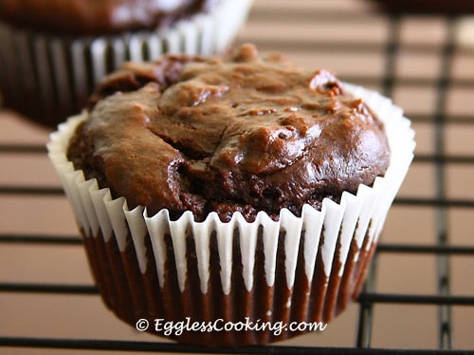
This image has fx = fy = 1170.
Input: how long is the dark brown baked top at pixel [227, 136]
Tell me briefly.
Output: I'd say 2.4 in.
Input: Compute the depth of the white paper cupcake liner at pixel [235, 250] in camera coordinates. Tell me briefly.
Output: Its depth is about 8.7 in.
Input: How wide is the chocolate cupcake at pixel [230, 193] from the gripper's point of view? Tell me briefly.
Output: Maybe 2.5 in.
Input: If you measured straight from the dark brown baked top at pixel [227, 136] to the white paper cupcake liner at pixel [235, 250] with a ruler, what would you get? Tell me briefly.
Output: Just about 0.9 in.
